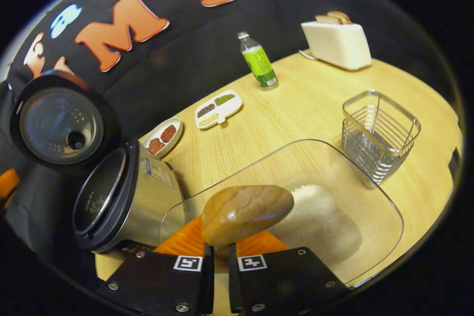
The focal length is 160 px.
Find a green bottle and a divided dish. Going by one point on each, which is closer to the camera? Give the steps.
Green bottle: at (259, 61), depth ≈ 36.1 cm
Divided dish: at (218, 107), depth ≈ 48.7 cm
Compare the depths: 36.1 < 48.7
Answer: green bottle
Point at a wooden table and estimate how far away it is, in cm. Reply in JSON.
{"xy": [298, 106], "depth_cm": 32.4}
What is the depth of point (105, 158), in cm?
28.6
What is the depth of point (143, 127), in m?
0.735
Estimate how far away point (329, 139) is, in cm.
22.8
